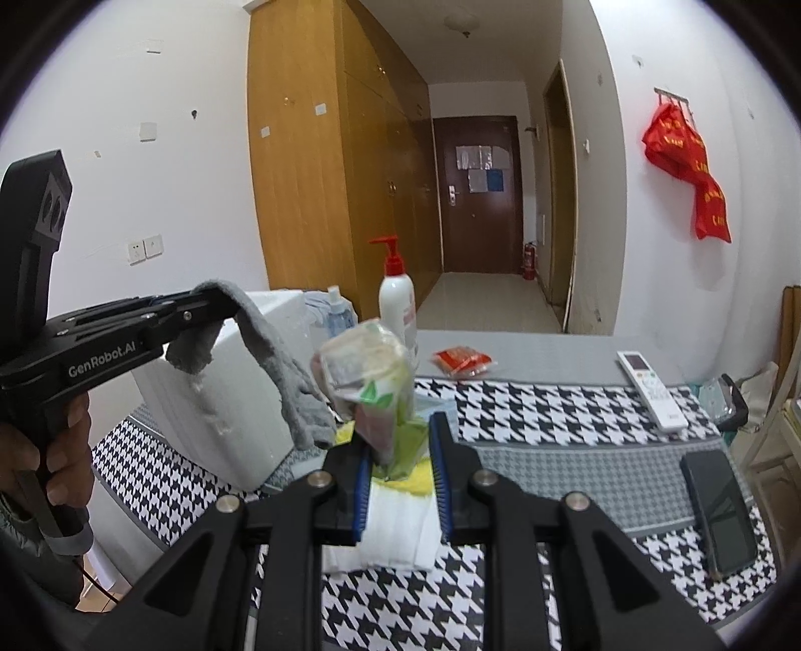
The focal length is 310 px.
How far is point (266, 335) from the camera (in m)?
0.15
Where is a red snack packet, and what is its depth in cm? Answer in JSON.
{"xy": [460, 360], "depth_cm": 43.3}
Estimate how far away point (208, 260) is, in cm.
123.1
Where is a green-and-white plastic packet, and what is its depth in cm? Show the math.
Location: (363, 369)
Edge pixels: (349, 419), (413, 380)
Apparent span = √((413 - 349)² + (419 - 380)²) = 75 px
Actual span ≈ 2.2 cm
Distance from the camera = focal length × actual span / apparent span = 310 × 2.2 / 75 = 9.1 cm
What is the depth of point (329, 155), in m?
1.27
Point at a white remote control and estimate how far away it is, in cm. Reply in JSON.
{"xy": [660, 403], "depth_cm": 28.6}
